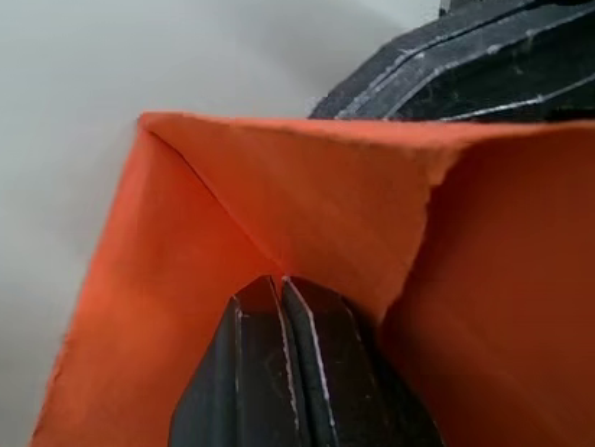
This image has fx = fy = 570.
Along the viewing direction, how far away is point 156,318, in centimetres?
It's roughly 9.5 cm from the lens.
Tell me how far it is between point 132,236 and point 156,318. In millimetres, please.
That's roughly 19 mm.
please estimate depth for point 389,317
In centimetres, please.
It's about 7.4 cm away.
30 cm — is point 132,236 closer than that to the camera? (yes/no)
yes
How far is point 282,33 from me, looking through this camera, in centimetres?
Approximately 16.4 cm.
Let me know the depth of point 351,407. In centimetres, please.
Roughly 6.2 cm.
